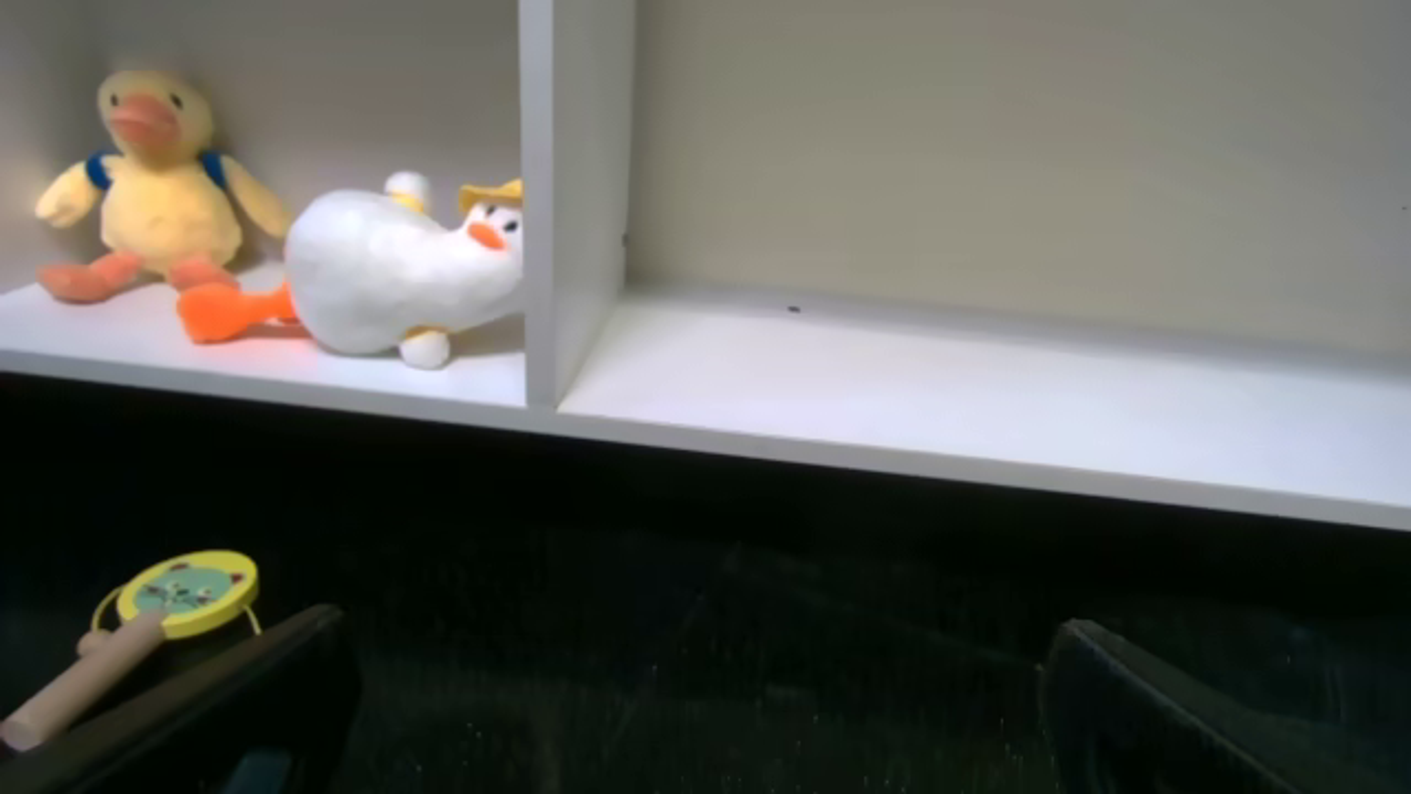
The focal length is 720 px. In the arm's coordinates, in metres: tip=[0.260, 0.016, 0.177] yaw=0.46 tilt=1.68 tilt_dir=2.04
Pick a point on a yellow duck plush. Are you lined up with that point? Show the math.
Yellow duck plush: at (153, 188)
Going straight down, the gripper lands: below the picture
Error right in the picture ≈ -0.313 m
Error up in the picture ≈ 0.294 m
Picture right, in the arm's axes = (cos(yaw), sin(yaw)) = (cos(0.46), sin(0.46)) = (0.896, 0.444)
Picture up, in the arm's axes = (-sin(yaw), cos(yaw)) = (-0.444, 0.896)
Move = error right × picture right + error up × picture up = -0.313 × (0.896, 0.444) + 0.294 × (-0.444, 0.896) = (-0.411, 0.124) m
New position = tip + move = (0.260, 0.016) + (-0.411, 0.124) = (-0.151, 0.140) m
Distance to move = √((-0.411)² + 0.124²) = 0.429 m
Lined up (within 0.02 m)? 0.429 ≥ 0.02, so no
